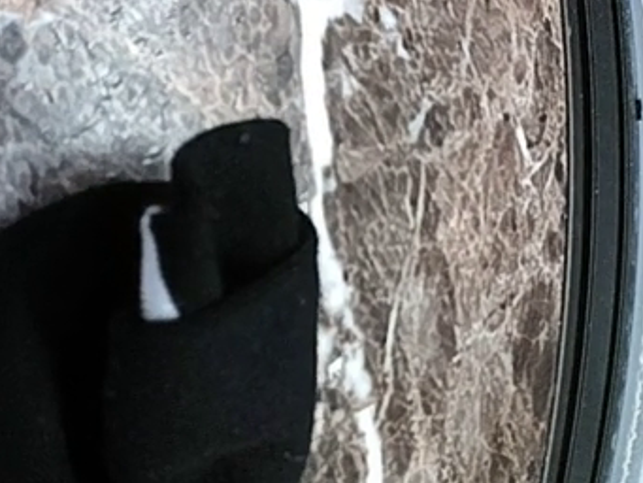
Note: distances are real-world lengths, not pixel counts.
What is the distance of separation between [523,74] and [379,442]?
0.099 meters

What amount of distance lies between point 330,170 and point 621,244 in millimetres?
142

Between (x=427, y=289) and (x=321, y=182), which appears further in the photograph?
(x=427, y=289)

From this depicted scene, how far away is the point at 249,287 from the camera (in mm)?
73

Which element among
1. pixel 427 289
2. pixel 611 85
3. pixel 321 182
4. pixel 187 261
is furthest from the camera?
pixel 611 85

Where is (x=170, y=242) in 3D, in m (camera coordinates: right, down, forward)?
(-0.016, 0.000, 0.068)

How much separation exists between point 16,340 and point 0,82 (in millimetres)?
35

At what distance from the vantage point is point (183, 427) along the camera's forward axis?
2.80 inches

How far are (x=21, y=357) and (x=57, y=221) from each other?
1.9cm

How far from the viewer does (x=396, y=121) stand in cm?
12.9

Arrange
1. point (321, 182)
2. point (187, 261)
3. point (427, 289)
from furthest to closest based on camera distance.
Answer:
point (427, 289) > point (321, 182) > point (187, 261)

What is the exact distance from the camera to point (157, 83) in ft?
0.305

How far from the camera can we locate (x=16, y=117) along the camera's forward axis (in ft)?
0.258

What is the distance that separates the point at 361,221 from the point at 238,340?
5.6cm

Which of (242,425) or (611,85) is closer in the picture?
(242,425)

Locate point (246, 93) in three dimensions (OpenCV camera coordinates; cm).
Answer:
(-1.2, -2.4, 10.4)

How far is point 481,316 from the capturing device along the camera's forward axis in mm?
154

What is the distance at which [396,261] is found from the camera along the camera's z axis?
131 mm

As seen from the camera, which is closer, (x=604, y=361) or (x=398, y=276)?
(x=398, y=276)

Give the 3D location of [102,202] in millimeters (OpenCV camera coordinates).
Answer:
(-30, -5, 84)

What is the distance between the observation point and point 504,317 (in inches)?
6.33

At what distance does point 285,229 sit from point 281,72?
0.041m

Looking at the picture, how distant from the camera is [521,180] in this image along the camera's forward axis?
163mm
